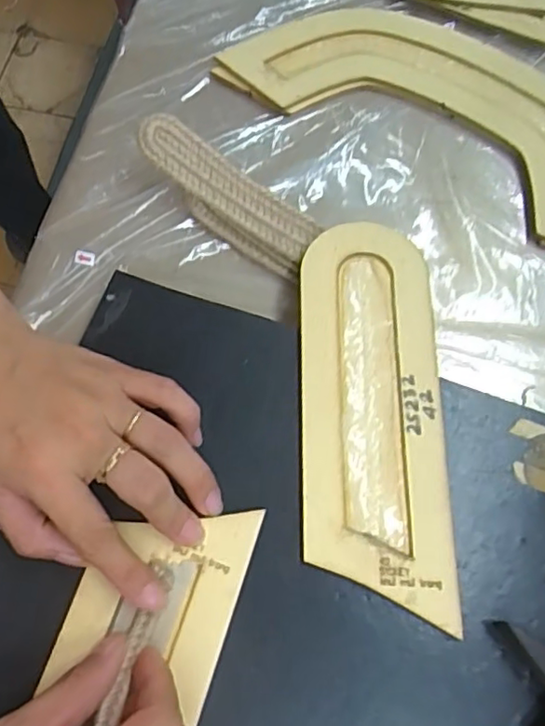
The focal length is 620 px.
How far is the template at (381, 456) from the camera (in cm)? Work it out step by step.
Edge pixels: (352, 223), (389, 601)
Real size ≈ 19.2 cm
Apparent size = √((389 - 352)² + (601 - 223)²) = 380 px
Distance = focal length × real size / apparent size = 620 × 19.2 / 380 = 31.3 cm
